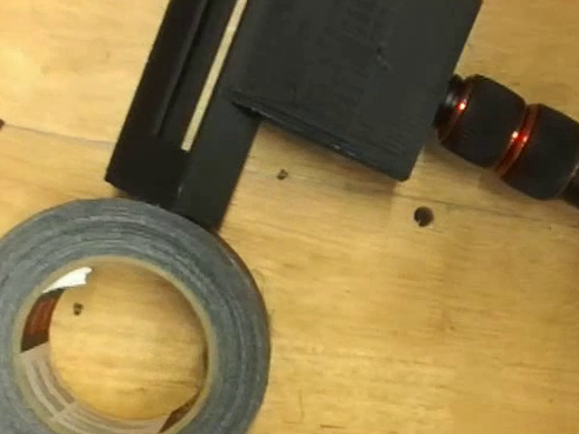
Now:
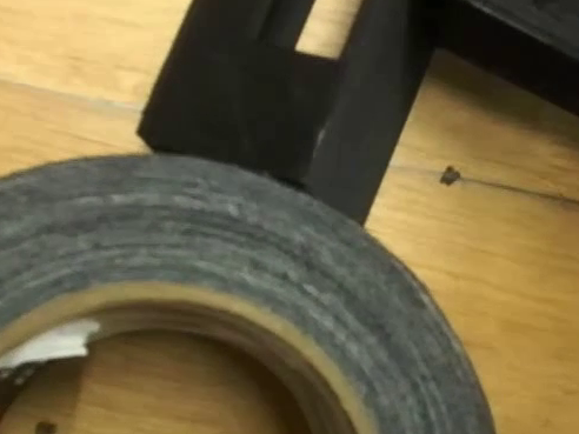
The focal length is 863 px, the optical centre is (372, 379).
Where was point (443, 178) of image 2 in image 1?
[278, 176]
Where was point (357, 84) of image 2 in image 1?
[203, 159]
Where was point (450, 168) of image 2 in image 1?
[282, 170]
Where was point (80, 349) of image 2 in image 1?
[82, 281]
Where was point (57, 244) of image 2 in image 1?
[68, 239]
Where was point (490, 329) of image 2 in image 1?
[304, 258]
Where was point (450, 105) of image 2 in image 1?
[283, 134]
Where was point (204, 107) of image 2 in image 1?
[132, 170]
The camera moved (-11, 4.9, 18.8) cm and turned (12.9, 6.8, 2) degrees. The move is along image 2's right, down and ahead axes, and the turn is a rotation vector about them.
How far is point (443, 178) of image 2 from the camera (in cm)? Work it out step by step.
Same point in image 1: (278, 176)
Lens distortion: small
Corrected for the turn = (278, 176) rotated by (-12.9, -6.8, -2) degrees = (172, 377)
Disparity in x = 172 - 443 = -271 px
Pixels from centre = 172 - 372 = -200 px
Depth = (focal length * move right - pixels from centre * move ahead) / disparity = (863 * (-11) - (-200) * 18.8) / (-271) = (-9493 - (-3760)) / (-271) = -5733 / (-271) = 21.2 cm
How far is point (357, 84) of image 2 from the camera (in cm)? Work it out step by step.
Same point in image 1: (203, 159)
Lens distortion: small
Corrected for the turn = (203, 159) rotated by (-12.9, -6.8, -2) degrees = (96, 362)
Disparity in y = 362 - 84 = 278 px
Pixels from centre = 362 - 379 = -17 px
Depth = (focal length * move down - pixels from centre * move ahead) / disparity = (863 * 4.9 - (-17) * 18.8) / 278 = (4228.7 - (-319.6)) / 278 = 4548.3 / 278 = 16.4 cm
